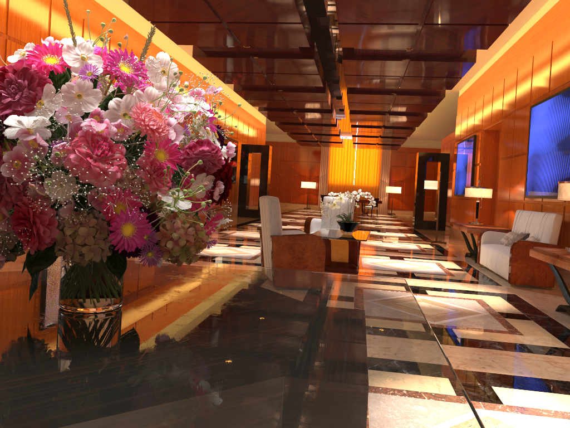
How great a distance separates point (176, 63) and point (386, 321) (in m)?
10.9

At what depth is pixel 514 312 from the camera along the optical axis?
4.72 meters

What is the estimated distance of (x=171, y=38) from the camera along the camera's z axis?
25.2ft

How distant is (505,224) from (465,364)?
6.47 meters

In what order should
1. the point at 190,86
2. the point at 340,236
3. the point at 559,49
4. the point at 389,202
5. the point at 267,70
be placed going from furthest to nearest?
the point at 389,202
the point at 190,86
the point at 267,70
the point at 559,49
the point at 340,236

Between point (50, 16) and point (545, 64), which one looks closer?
point (50, 16)

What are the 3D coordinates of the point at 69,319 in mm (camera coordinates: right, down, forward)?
(-461, 268, 1055)

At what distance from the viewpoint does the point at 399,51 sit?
7985mm

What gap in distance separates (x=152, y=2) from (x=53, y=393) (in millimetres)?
6245

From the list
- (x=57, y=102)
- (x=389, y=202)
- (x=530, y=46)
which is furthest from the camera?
(x=389, y=202)

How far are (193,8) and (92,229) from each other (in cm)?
593

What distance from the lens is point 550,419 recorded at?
7.91ft

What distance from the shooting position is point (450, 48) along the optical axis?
24.1ft

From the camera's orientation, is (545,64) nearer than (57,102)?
No

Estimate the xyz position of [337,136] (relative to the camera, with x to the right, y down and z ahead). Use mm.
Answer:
(2111, -2327, 20005)

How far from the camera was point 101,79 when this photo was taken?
3.90ft

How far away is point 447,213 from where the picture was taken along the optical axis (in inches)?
726

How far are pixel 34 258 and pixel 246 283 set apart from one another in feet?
2.31

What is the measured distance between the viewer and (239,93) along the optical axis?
11947mm

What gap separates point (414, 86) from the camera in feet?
33.0

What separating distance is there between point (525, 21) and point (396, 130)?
856 cm

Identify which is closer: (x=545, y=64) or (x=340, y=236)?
(x=340, y=236)

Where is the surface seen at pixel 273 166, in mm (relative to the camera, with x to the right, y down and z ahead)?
(-659, -1610, 28494)
